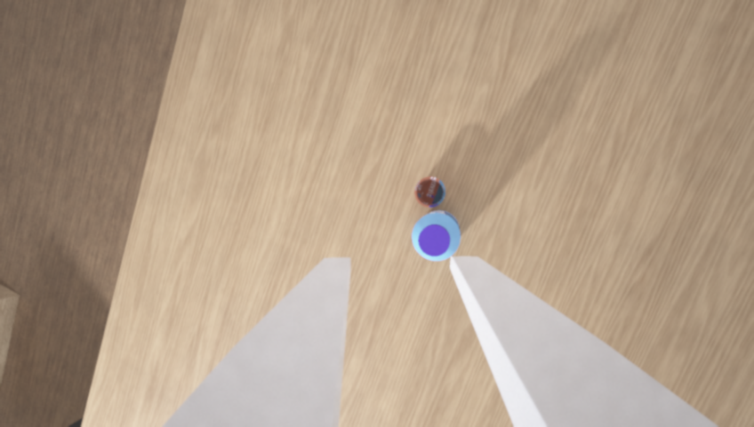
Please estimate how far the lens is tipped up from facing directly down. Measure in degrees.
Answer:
14
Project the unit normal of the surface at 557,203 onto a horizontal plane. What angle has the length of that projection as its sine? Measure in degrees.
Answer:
0
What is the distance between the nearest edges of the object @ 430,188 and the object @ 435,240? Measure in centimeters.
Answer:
0.5
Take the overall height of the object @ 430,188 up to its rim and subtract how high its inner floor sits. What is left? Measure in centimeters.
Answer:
2.7
